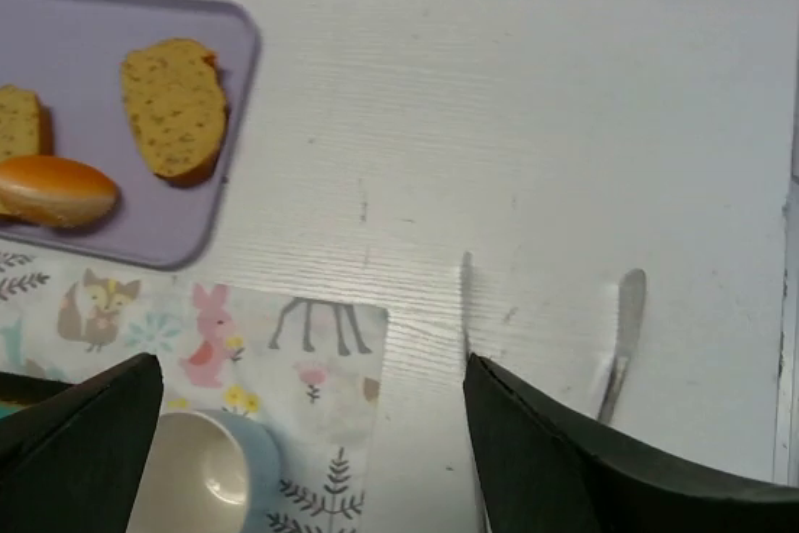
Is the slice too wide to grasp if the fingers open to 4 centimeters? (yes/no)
yes

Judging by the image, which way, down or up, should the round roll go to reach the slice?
up

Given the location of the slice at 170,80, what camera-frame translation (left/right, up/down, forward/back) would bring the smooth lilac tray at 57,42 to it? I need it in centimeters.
right 11.3 centimeters, down 5.5 centimeters, back 5.3 centimeters

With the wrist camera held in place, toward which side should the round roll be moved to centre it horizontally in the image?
right

